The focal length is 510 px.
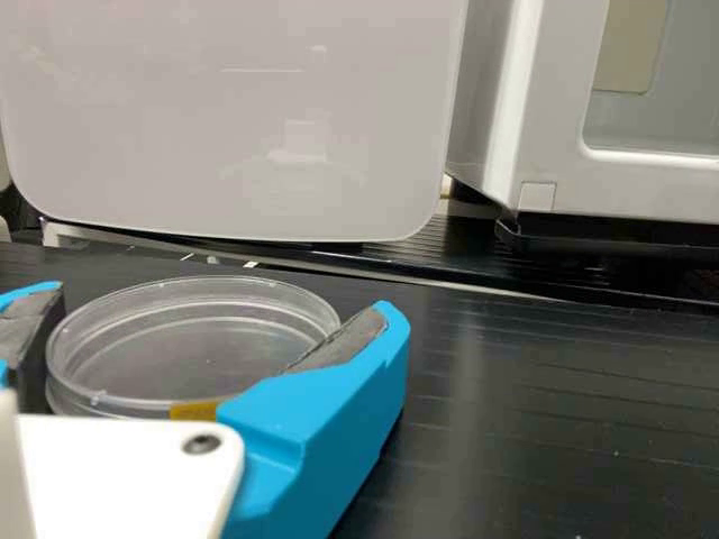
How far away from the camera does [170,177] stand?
0.332 metres

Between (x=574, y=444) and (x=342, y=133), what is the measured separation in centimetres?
21.6

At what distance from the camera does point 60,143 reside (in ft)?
1.095

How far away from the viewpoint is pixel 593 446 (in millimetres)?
163

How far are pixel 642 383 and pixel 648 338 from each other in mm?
44

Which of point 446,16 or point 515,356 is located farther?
point 446,16

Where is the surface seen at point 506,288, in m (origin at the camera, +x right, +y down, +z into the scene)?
(0.094, 0.012, 0.323)

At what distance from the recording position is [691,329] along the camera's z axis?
0.247 m

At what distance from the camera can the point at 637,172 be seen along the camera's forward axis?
0.285m

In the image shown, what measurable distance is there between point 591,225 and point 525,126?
7.2 centimetres

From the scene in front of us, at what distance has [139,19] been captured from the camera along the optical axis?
29.9 centimetres

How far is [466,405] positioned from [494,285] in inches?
6.26

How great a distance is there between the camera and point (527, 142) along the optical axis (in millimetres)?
283

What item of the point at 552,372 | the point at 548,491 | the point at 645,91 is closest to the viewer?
the point at 548,491

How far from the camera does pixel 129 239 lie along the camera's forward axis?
1.190 ft

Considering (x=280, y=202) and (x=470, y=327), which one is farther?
(x=280, y=202)

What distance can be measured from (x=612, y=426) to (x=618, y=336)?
0.074 meters

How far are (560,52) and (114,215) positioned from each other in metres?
0.294

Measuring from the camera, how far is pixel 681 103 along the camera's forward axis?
536mm

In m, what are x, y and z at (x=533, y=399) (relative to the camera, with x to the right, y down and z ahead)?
(0.063, 0.047, 0.185)

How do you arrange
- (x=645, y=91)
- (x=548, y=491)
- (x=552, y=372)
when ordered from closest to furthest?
(x=548, y=491) → (x=552, y=372) → (x=645, y=91)

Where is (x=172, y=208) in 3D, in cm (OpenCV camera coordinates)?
(-12.4, -4.0, 33.9)

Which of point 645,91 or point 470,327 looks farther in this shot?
point 645,91
